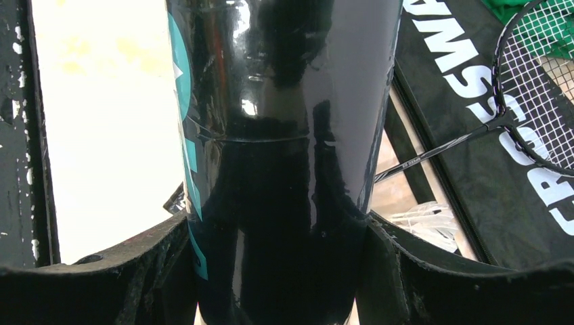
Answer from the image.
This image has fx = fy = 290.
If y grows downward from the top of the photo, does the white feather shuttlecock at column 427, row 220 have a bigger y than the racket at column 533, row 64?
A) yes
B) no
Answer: A)
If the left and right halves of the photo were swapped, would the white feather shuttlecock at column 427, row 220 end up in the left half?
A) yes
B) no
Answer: A)
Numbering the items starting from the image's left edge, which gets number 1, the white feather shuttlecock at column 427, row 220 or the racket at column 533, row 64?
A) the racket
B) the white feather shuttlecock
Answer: B)
